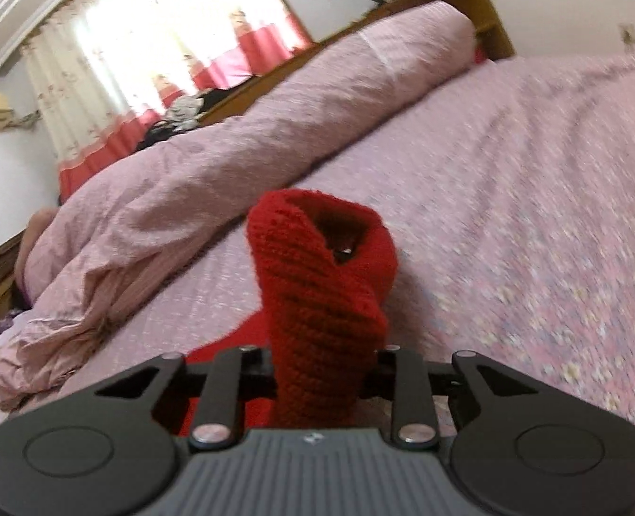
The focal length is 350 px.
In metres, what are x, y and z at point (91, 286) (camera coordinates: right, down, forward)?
(-0.445, 0.058, 0.590)

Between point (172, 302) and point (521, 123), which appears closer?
point (521, 123)

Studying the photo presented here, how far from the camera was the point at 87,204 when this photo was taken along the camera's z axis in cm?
99.6

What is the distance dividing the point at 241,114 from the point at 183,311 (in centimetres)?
194.1

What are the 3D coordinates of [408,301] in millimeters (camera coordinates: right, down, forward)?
(66, 32, 250)

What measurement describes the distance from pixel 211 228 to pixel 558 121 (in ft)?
1.95

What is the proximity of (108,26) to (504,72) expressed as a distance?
112.44 inches

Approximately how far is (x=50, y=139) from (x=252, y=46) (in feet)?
6.15

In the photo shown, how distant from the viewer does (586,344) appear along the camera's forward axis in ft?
0.46

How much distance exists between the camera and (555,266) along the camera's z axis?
0.617 feet

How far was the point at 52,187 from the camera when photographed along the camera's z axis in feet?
7.08

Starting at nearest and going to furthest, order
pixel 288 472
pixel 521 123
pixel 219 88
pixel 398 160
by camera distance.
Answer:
pixel 288 472
pixel 521 123
pixel 398 160
pixel 219 88

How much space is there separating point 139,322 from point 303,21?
2.57m

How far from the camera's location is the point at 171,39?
212.6 centimetres

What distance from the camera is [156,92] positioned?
7.731ft

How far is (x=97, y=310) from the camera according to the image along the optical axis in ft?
1.98

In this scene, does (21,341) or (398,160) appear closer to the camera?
(398,160)

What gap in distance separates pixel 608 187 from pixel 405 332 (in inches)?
7.64

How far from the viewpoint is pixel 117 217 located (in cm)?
63.5

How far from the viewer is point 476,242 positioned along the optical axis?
0.25m

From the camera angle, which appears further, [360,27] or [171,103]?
[171,103]

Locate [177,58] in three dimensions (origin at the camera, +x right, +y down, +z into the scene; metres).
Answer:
(-1.075, -1.526, 2.232)

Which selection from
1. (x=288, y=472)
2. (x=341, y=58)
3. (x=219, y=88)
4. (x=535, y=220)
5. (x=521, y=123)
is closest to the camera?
(x=288, y=472)
